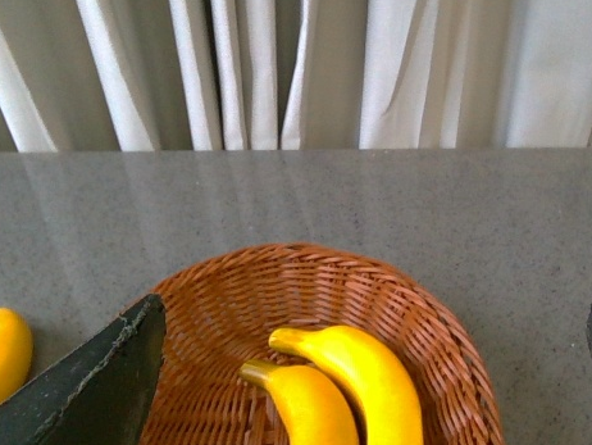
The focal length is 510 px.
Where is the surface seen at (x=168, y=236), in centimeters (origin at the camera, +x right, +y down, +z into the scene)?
(-12.6, 1.3, 52.1)

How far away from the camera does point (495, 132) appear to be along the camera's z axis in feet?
2.073

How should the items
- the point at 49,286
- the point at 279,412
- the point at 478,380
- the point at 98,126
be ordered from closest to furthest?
the point at 478,380 → the point at 279,412 → the point at 49,286 → the point at 98,126

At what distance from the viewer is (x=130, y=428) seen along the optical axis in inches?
3.50

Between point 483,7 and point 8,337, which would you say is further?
point 483,7

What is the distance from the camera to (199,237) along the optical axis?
1.692ft

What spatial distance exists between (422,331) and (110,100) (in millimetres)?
483

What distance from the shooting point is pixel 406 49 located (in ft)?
1.777

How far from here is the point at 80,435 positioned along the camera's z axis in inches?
2.94

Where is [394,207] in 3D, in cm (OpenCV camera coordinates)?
(10.5, -1.7, 53.8)

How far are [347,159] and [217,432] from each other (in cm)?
38.4

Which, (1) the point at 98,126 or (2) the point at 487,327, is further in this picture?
(1) the point at 98,126

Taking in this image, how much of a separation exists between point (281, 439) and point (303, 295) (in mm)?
102

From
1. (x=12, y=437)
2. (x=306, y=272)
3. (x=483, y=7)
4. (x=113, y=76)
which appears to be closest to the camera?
(x=12, y=437)

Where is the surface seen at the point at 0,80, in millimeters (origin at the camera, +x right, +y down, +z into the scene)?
(-347, -168, 616)

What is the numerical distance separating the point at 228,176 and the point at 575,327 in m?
0.397

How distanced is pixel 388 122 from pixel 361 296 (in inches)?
12.19

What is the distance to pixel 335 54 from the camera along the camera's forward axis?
0.580 meters

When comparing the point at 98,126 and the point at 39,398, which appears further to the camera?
the point at 98,126

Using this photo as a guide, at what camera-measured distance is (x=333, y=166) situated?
0.614m

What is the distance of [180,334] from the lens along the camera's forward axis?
0.360m

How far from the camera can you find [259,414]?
333 mm

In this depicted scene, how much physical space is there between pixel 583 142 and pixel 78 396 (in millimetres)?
669
